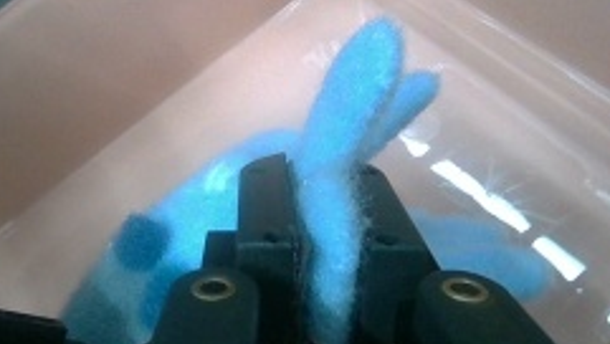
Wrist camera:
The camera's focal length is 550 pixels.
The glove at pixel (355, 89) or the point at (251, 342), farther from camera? Given the glove at pixel (355, 89) and the point at (251, 342), the farther one from the lens is the glove at pixel (355, 89).
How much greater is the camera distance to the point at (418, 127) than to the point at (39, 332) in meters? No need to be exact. With the point at (39, 332) set to zero depth, the point at (418, 127) sits at 0.11 m.
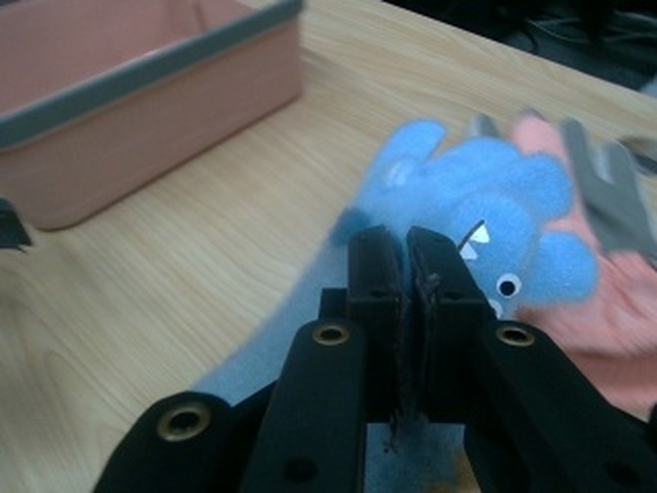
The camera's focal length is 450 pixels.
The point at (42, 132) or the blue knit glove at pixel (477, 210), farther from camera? Given the point at (42, 132) and the blue knit glove at pixel (477, 210), the farther one from the lens is the point at (42, 132).
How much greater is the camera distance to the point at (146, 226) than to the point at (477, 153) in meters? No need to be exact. With the point at (477, 153) set to zero depth, the point at (146, 226) sits at 0.19 m.
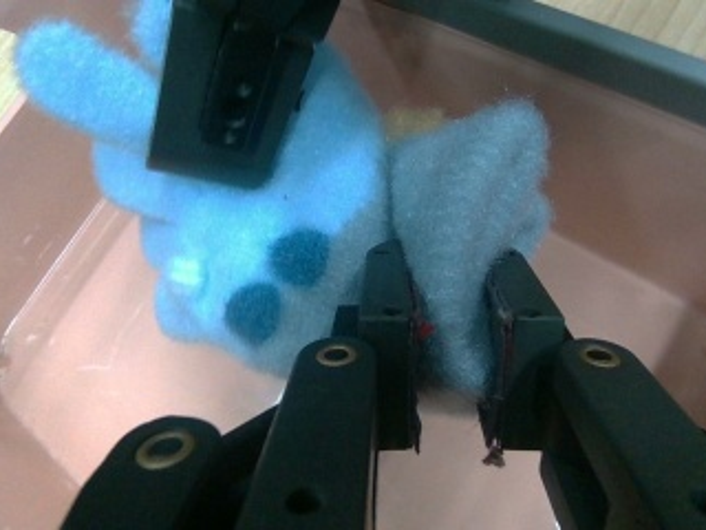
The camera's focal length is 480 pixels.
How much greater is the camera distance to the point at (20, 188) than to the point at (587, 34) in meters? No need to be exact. With the point at (587, 34) set to zero depth, the point at (20, 188) sits at 0.11 m.
